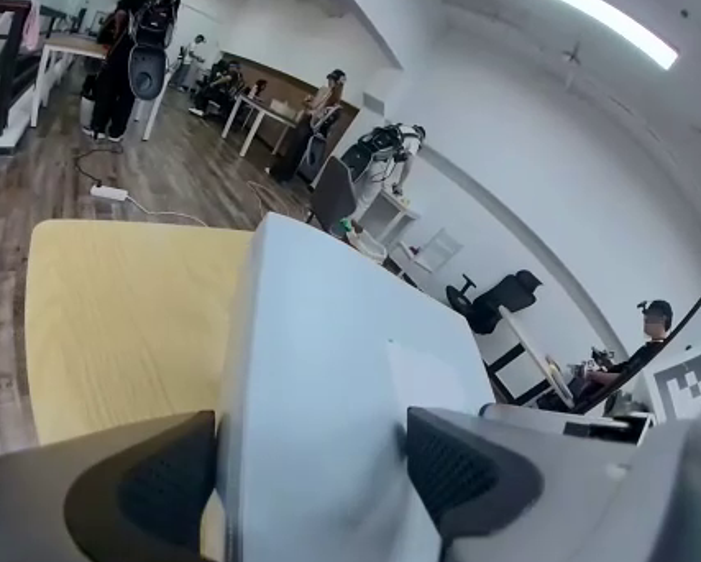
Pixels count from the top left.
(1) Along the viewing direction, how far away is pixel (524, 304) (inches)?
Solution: Somewhere near 93 inches.
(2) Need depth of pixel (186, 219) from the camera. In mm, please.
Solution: 1444 millimetres or so.
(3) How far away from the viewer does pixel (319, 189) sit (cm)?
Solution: About 169 centimetres.
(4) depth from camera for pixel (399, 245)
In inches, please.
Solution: 114 inches.
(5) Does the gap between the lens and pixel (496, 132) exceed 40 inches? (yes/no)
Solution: yes
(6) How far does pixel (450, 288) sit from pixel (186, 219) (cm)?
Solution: Roughly 263 centimetres.
